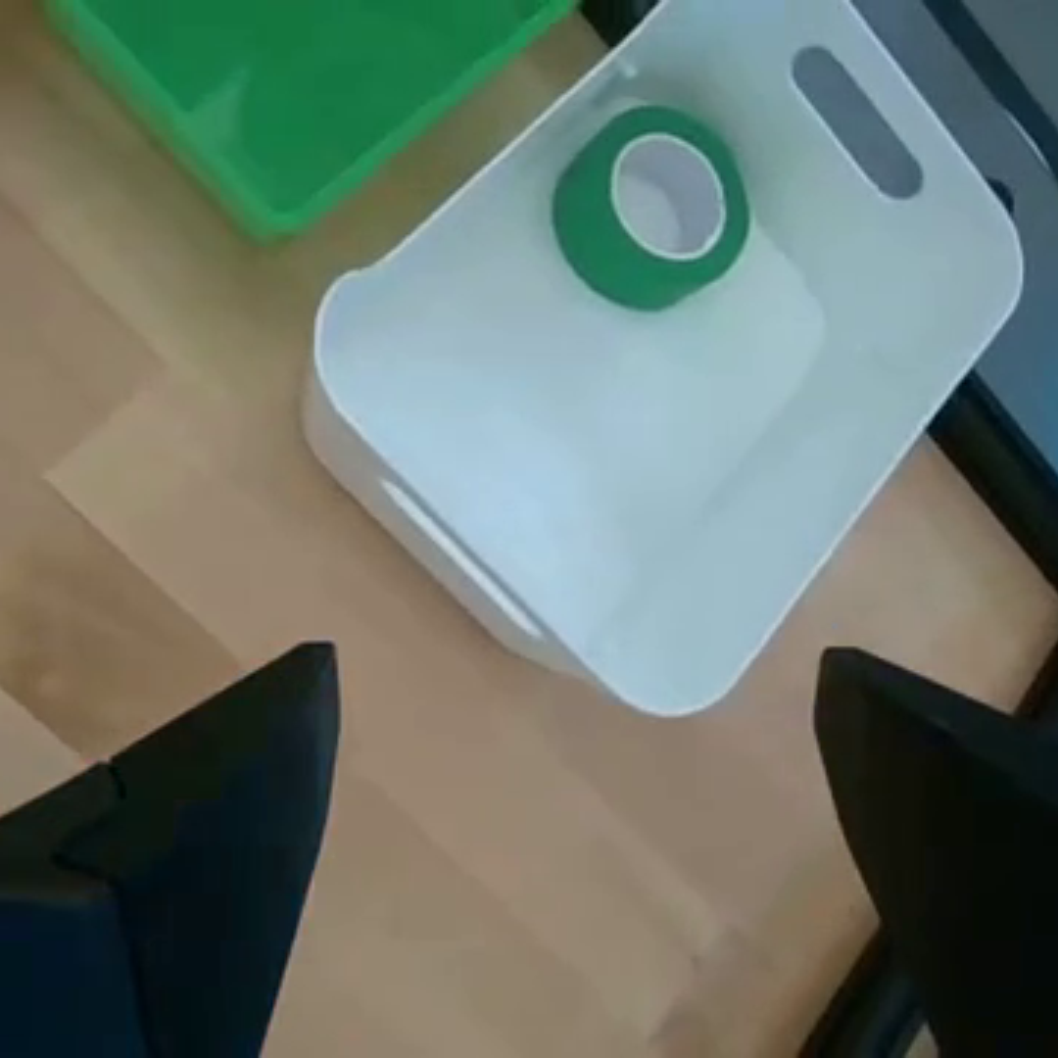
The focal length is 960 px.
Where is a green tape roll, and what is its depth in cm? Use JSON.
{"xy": [650, 189], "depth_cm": 31.5}
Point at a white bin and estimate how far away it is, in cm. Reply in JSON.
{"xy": [624, 465], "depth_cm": 32.4}
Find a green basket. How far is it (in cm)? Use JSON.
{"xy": [283, 89], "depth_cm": 29.2}
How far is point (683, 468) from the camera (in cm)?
33.1
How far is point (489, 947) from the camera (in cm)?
29.7
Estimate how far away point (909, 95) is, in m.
0.278
